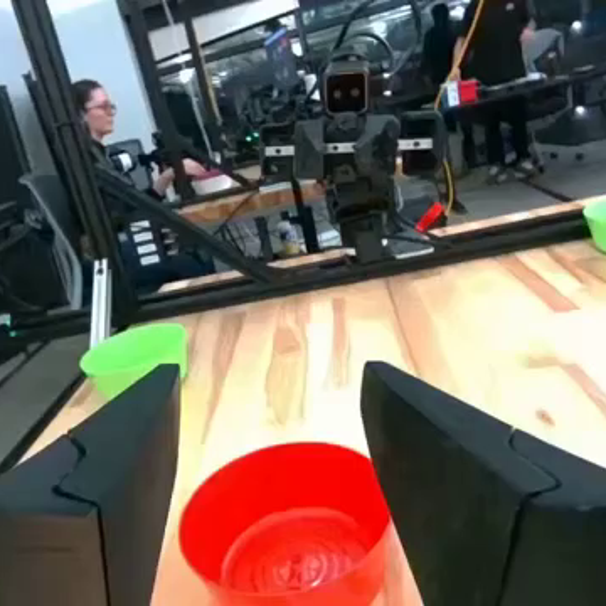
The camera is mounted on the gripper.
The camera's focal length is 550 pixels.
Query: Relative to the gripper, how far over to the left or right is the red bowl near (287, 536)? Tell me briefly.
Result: From here, 2.4 cm to the right.
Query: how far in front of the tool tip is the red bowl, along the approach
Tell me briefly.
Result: Around 17.5 cm to go.
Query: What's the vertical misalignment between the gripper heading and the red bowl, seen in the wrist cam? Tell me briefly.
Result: It's 20.3 cm down.
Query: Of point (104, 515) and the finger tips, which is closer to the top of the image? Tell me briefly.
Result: The finger tips are nearer the top of the image than point (104, 515).
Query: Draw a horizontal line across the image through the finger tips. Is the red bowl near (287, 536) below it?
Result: Yes.
